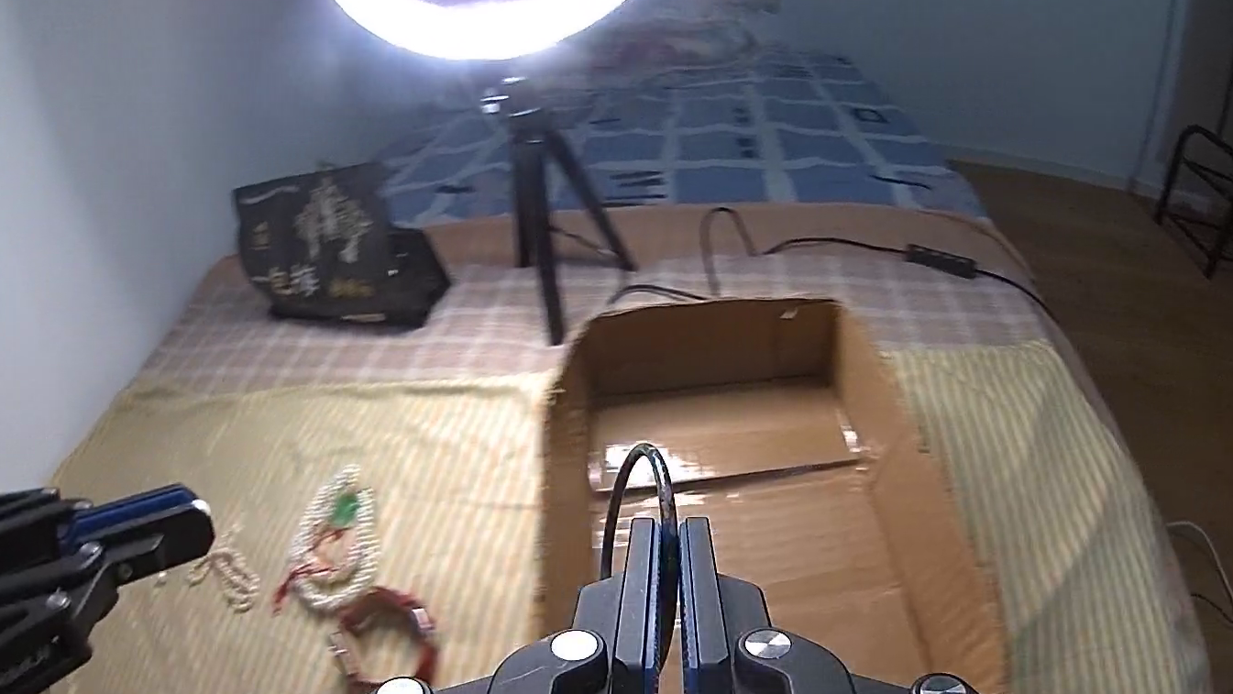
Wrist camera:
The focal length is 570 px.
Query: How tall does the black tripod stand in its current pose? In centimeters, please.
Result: 15.5 cm.
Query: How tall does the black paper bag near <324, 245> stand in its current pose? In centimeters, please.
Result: 13.1 cm.
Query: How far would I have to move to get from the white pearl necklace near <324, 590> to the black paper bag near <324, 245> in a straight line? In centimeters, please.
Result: 30.6 cm.
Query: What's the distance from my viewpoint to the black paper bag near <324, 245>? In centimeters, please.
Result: 42.1 cm.
